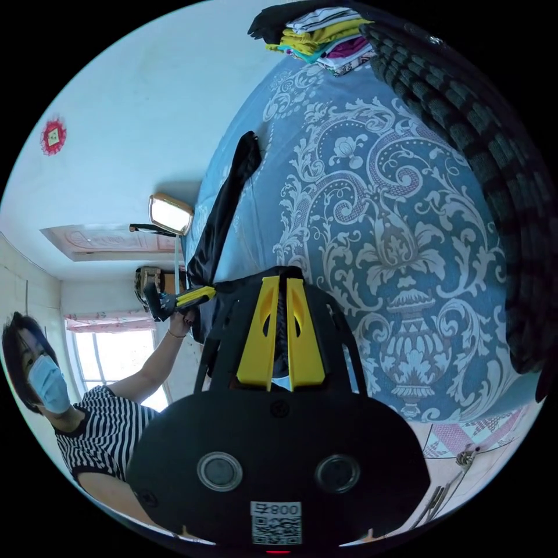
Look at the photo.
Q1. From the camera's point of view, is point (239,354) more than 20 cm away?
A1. no

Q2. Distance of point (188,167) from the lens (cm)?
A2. 65.5 cm

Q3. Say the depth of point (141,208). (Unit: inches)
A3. 32.7 in

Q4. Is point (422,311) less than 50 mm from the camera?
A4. no

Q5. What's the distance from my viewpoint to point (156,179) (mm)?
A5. 647 mm

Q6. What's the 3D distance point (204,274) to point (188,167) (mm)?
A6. 610 mm

